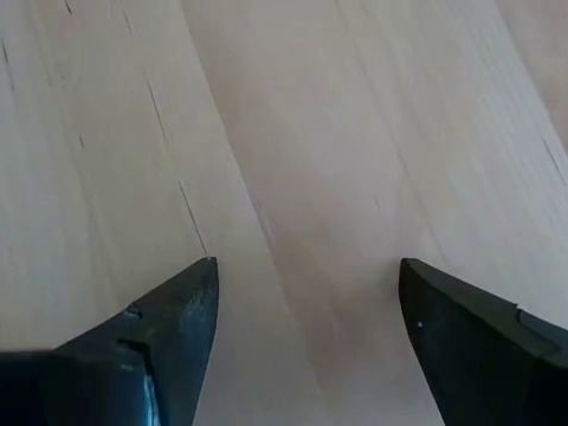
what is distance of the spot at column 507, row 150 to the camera ~4.2 inches
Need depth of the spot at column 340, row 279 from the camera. ~4.1 inches
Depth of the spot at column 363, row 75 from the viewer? ~4.4 inches
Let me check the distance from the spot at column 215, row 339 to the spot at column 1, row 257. ~2.6 inches
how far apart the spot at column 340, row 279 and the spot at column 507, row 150 ~2.3 inches
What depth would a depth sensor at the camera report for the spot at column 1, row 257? ~4.2 inches
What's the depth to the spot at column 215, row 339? ~4.0 inches
